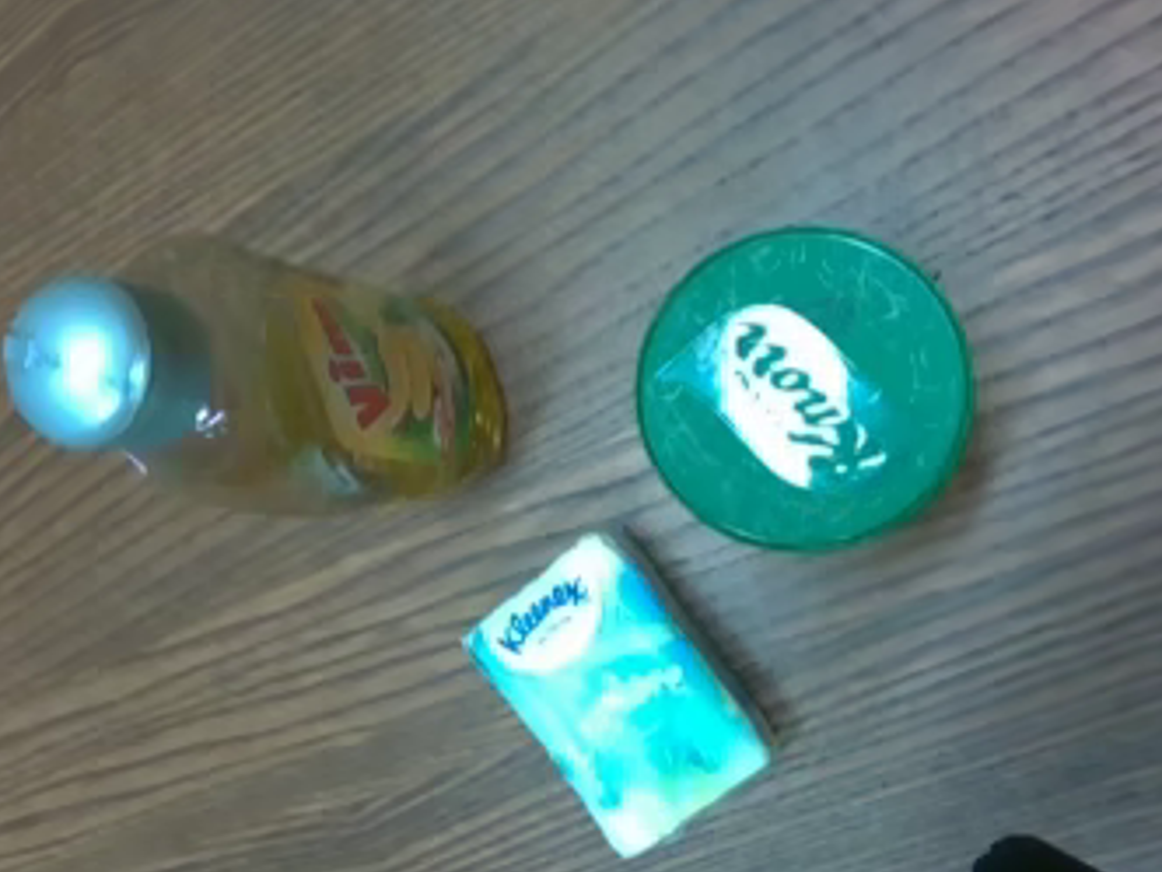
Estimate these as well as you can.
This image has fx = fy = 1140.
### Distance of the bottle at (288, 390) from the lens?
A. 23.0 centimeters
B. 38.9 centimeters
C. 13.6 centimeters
A. 23.0 centimeters

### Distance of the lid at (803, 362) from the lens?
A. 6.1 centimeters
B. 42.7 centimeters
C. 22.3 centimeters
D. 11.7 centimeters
C. 22.3 centimeters

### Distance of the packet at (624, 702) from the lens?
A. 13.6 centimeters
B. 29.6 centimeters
B. 29.6 centimeters

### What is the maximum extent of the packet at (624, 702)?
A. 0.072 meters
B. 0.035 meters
A. 0.072 meters

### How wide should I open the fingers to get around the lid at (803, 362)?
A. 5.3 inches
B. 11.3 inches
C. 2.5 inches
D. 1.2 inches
C. 2.5 inches

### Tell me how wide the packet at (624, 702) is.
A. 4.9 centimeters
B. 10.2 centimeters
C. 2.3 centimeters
A. 4.9 centimeters

